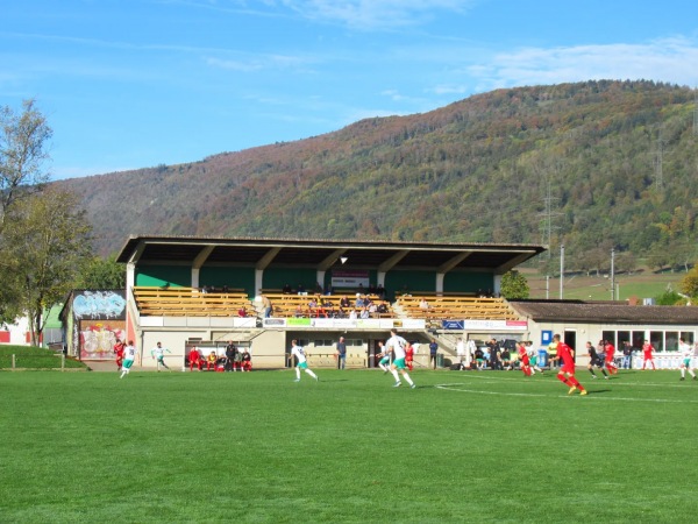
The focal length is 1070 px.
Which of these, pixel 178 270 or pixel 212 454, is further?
pixel 178 270

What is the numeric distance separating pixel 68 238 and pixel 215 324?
26.7 metres

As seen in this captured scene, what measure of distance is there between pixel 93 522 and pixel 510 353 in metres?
47.6

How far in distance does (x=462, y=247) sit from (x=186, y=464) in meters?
49.9

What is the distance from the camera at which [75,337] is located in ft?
242

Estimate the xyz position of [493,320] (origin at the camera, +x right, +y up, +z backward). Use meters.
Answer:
(8.17, -3.31, -60.28)

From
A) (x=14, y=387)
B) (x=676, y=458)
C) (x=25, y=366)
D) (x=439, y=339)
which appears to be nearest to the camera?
(x=676, y=458)

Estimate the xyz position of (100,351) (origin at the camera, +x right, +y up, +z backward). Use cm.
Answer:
(-1593, -571, -6856)

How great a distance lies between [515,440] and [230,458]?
17.0 ft

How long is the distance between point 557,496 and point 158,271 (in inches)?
2029

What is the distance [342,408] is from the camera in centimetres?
2439

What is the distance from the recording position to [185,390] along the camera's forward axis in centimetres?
3161

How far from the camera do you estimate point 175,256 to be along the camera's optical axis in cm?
6209

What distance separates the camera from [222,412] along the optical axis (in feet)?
75.0

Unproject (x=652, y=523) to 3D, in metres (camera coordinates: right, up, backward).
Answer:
(3.19, -2.75, -11.24)

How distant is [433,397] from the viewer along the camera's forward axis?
28.6 meters

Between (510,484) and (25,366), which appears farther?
(25,366)

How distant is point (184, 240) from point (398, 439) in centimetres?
4190

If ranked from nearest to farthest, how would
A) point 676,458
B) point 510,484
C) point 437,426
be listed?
point 510,484 < point 676,458 < point 437,426

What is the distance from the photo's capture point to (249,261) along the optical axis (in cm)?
6338

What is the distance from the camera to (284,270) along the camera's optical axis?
64.7 metres

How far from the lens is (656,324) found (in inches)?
2478

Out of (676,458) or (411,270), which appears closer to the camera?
(676,458)
